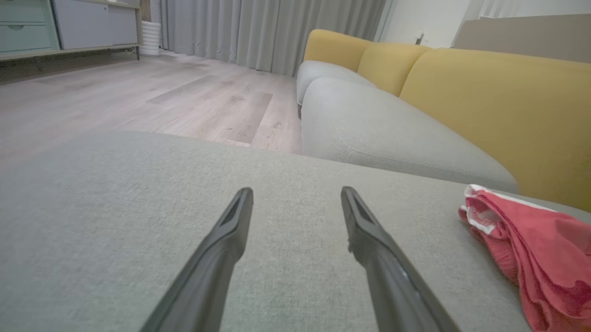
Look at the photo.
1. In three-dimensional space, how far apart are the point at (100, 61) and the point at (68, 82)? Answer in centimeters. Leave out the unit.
80.6
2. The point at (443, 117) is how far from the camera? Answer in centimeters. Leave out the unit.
103.9
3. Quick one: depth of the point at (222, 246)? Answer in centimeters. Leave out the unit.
7.4
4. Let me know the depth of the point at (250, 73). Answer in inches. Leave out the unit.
116.3
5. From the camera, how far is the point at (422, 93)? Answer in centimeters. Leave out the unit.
125.2
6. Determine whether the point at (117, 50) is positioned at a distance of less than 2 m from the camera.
no
